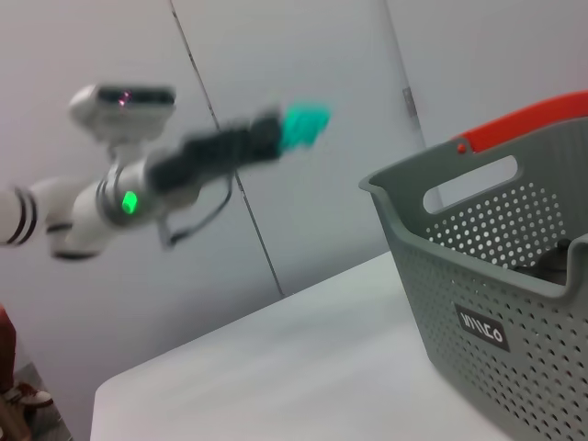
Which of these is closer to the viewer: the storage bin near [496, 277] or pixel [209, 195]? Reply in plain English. I'd say the storage bin near [496, 277].
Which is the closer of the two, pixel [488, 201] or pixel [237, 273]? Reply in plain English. That would be pixel [488, 201].
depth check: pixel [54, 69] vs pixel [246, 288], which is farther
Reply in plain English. Pixel [246, 288], it's more distant.
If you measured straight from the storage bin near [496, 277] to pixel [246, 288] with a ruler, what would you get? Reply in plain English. Approximately 0.62 m.
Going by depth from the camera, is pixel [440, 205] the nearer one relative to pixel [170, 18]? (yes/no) No.
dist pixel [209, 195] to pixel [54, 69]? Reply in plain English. ~0.28 m
